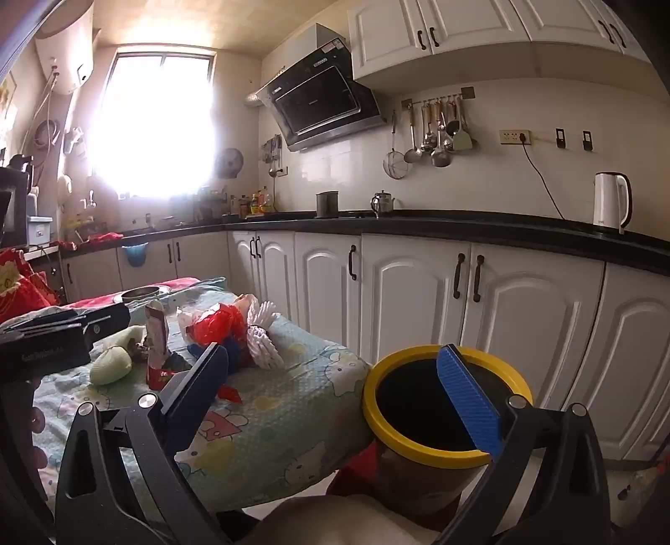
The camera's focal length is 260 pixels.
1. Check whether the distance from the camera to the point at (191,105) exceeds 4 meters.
no
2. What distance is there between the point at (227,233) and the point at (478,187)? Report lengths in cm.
approx 163.1 centimeters
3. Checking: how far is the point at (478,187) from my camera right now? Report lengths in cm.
Around 103.3 centimeters.
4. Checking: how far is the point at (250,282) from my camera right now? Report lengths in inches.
I'd say 63.5 inches.
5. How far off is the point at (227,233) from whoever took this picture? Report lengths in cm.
Roughly 175.0 centimeters from the viewpoint.
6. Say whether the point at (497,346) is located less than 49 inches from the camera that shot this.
yes
